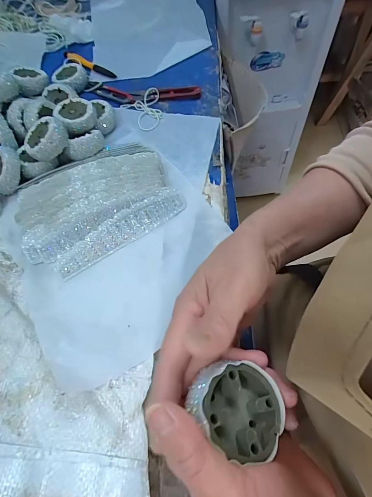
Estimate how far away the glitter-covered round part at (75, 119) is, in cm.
38.9
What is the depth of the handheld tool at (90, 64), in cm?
49.4
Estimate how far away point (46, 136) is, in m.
0.345
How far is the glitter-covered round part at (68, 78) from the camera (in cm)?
46.4
